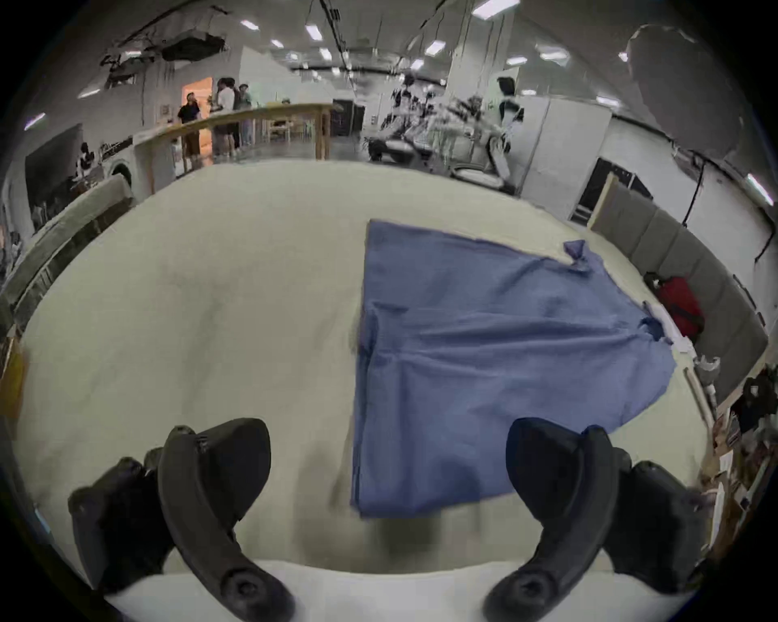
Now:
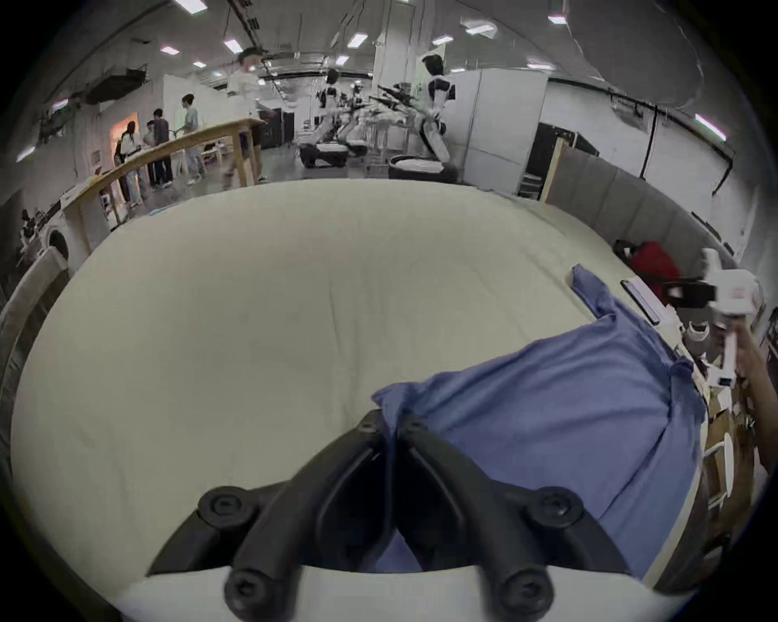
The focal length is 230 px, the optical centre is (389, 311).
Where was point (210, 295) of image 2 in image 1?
[328, 216]
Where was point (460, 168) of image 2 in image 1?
[518, 186]
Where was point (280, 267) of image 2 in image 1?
[386, 213]
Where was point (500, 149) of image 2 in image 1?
[558, 176]
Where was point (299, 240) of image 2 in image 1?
[396, 201]
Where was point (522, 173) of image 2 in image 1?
[575, 202]
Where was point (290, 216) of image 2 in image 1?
[383, 186]
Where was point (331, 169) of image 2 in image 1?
[394, 166]
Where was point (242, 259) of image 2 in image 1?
[351, 202]
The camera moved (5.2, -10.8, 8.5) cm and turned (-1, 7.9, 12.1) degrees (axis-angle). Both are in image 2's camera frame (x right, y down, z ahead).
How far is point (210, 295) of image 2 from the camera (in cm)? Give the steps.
Same point in image 1: (328, 216)
Lens distortion: too large to triangulate
Depth by eye ≈ 23.1 cm
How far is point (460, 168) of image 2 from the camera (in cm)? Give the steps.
Same point in image 1: (518, 186)
Lens distortion: too large to triangulate
Depth by eye ≈ 281.2 cm
